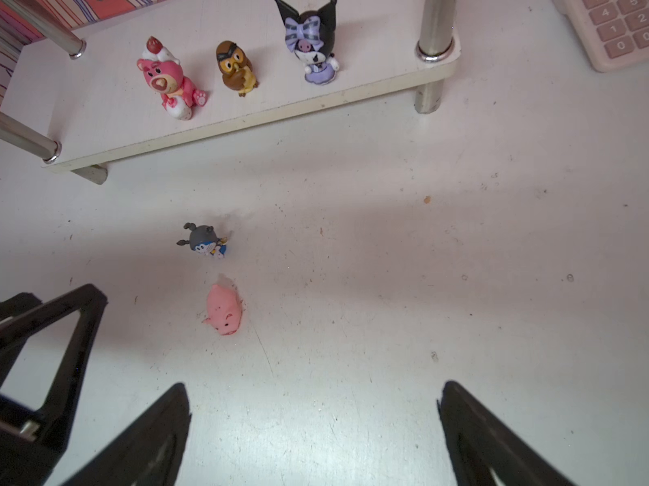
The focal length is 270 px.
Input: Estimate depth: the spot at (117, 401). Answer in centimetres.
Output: Roughly 30.4 cm.
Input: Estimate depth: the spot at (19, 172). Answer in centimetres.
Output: Roughly 45.7 cm.
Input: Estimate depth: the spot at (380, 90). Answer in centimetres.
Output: Roughly 25.8 cm.
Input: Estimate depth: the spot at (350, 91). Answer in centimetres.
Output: Roughly 25.8 cm.
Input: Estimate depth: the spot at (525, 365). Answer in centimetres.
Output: Roughly 22.9 cm.
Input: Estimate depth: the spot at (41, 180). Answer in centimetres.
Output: Roughly 43.6 cm.
